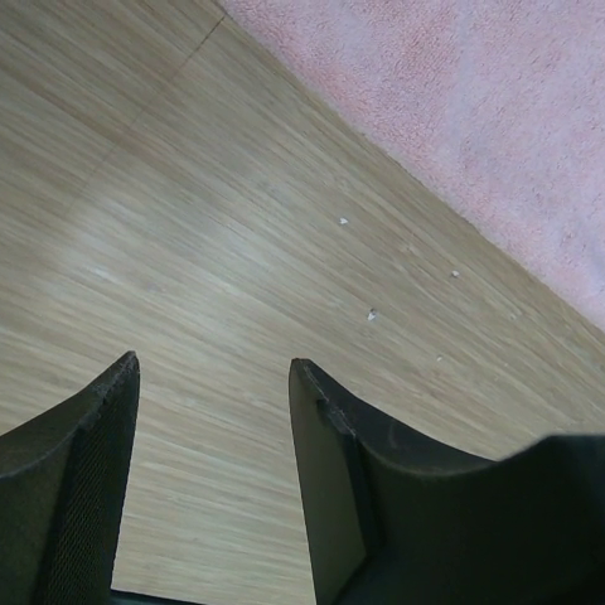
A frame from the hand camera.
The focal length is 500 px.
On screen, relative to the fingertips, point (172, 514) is lower.
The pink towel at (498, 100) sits 7.3 inches from the gripper's fingertips.
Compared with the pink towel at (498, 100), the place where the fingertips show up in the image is lower.
